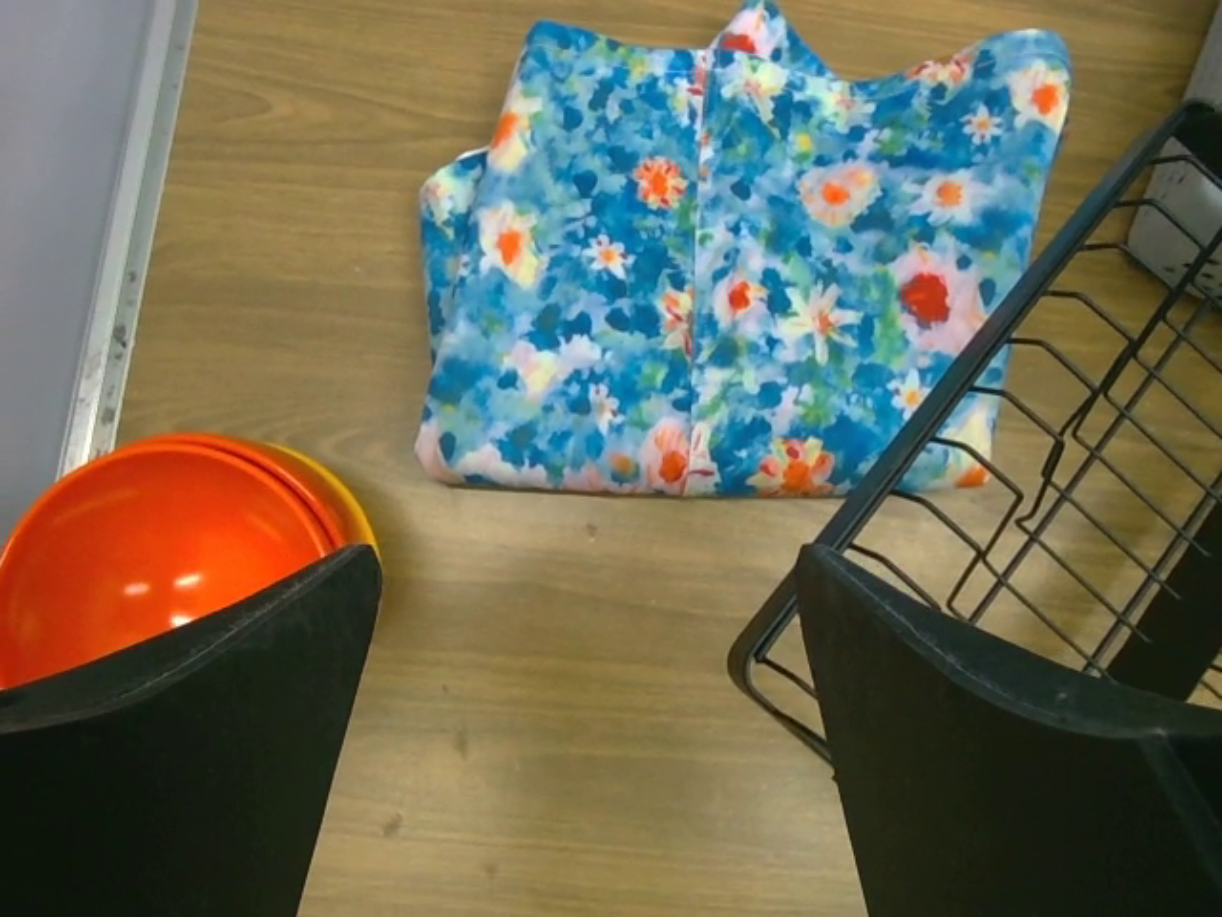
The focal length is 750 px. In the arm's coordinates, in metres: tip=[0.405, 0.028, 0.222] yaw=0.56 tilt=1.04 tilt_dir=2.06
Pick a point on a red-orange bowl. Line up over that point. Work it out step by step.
Red-orange bowl: pixel (159, 533)
Spot straight below the gripper: (555, 576)
Gap right in the image ≈ -0.138 m
Gap up in the image ≈ 0.013 m
Image right, in the arm's axes = (cos(yaw), sin(yaw)) = (cos(0.56), sin(0.56)) = (0.847, 0.531)
Image up, in the arm's axes = (-sin(yaw), cos(yaw)) = (-0.531, 0.847)
Move = gap right · image right + gap up · image up = -0.138 · (0.847, 0.531) + 0.013 · (-0.531, 0.847) = (-0.124, -0.062) m
New position = tip + move = (0.405, 0.028) + (-0.124, -0.062) = (0.281, -0.034) m
Length of the move = √((-0.124)² + (-0.062)²) = 0.139 m
Lined up already (within 0.02 m)? 0.139 ≥ 0.02, so no
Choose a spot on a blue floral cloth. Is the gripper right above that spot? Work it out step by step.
Blue floral cloth: pixel (711, 266)
Spot straight below the gripper: (555, 576)
Gap right in the image ≈ 0.067 m
Gap up in the image ≈ 0.136 m
Image right, in the arm's axes = (cos(yaw), sin(yaw)) = (cos(0.56), sin(0.56)) = (0.847, 0.531)
Image up, in the arm's axes = (-sin(yaw), cos(yaw)) = (-0.531, 0.847)
Move = gap right · image right + gap up · image up = 0.067 · (0.847, 0.531) + 0.136 · (-0.531, 0.847) = (-0.015, 0.151) m
New position = tip + move = (0.405, 0.028) + (-0.015, 0.151) = (0.390, 0.179) m
Length of the move = √((-0.015)² + 0.151²) = 0.152 m
Lined up (within 0.02 m)? 0.152 ≥ 0.02, so no
